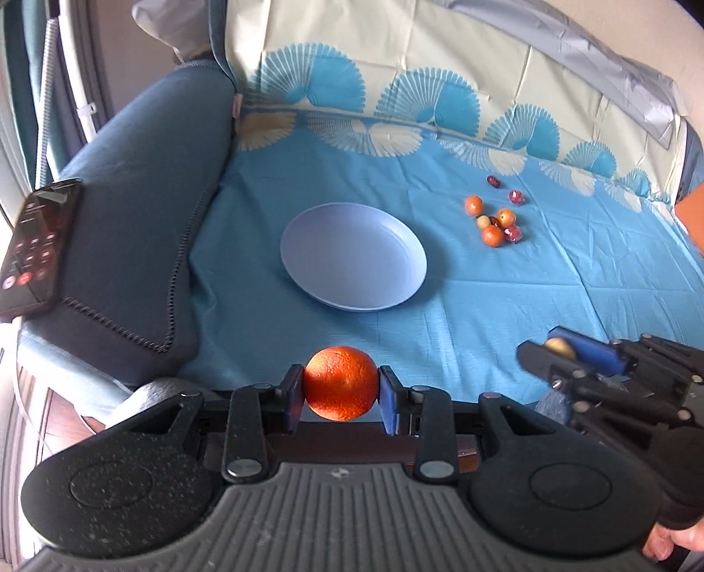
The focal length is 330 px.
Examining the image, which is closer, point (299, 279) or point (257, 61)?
point (299, 279)

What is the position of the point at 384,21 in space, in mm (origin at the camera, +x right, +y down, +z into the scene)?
(89, -585, 519)

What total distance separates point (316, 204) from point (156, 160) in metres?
0.262

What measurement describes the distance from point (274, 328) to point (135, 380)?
169 millimetres

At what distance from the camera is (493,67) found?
0.592 m

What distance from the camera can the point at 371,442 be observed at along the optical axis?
1.035 feet

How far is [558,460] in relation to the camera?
5.5cm

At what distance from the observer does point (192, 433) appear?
75mm

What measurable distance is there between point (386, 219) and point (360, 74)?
0.389m

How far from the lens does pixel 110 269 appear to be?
236mm

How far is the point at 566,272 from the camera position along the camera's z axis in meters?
0.502

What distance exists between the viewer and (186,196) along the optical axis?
15.30 inches

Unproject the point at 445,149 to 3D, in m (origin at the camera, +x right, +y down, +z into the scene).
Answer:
(0.240, -0.336, 0.686)

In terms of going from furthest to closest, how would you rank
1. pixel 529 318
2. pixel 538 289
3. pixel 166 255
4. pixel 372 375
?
pixel 538 289, pixel 529 318, pixel 166 255, pixel 372 375

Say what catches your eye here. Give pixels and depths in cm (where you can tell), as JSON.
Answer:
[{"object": "blue cloth", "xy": [506, 299], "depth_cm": 44.5}, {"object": "orange", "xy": [341, 382], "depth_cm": 12.9}, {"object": "phone", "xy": [32, 251]}, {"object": "pale blue plate", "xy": [308, 246], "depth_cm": 44.3}]

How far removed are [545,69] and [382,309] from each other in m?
0.793

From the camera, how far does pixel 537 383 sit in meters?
0.356

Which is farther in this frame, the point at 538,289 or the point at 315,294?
the point at 538,289
